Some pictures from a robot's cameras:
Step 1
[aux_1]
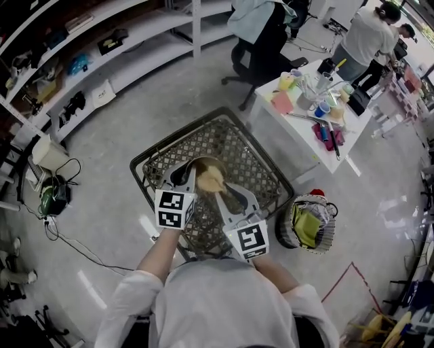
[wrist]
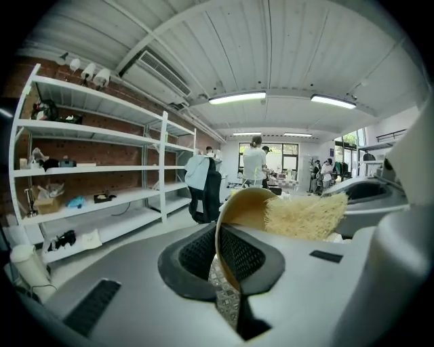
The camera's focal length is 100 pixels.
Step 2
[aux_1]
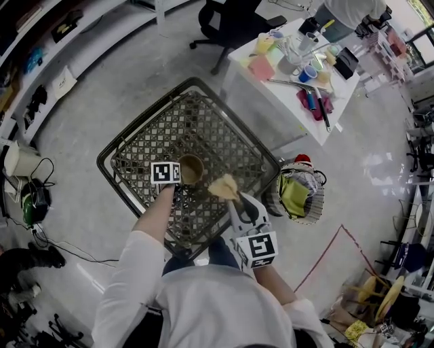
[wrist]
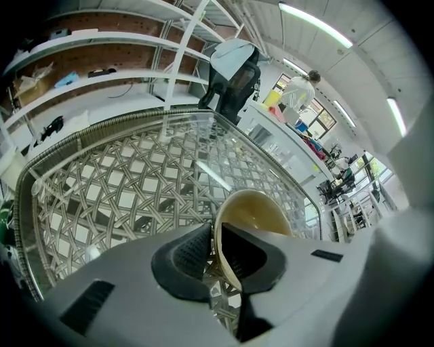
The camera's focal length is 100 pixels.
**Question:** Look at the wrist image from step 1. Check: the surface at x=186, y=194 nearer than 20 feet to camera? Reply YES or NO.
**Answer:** YES.

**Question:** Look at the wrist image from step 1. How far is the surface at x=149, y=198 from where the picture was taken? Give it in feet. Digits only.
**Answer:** 6.4

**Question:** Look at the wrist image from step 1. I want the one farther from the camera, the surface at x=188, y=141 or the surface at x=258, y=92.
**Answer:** surface at x=188, y=141

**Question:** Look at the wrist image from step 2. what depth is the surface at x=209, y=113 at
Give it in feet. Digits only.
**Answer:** 1.2

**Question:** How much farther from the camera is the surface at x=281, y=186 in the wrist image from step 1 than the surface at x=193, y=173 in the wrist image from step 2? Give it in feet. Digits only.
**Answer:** 6.9

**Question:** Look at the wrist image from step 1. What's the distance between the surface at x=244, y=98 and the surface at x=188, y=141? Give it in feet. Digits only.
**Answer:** 7.0

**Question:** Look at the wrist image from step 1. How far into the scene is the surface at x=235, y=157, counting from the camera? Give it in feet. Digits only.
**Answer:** 18.0

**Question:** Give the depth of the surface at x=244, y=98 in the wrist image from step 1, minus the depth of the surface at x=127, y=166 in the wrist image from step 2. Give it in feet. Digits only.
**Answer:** 5.5

